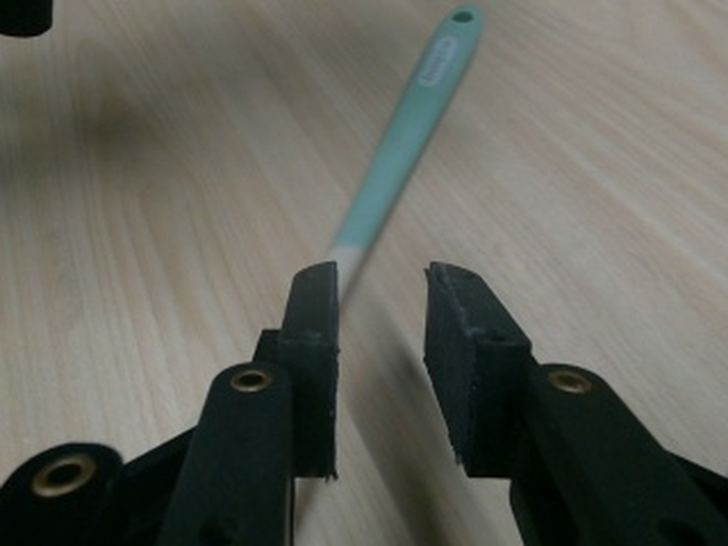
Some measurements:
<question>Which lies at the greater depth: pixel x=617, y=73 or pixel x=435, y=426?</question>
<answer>Pixel x=617, y=73.</answer>
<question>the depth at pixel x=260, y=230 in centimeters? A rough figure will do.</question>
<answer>Approximately 15 centimetres.</answer>
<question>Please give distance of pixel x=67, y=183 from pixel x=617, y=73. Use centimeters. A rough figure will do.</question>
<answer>Approximately 18 centimetres.</answer>
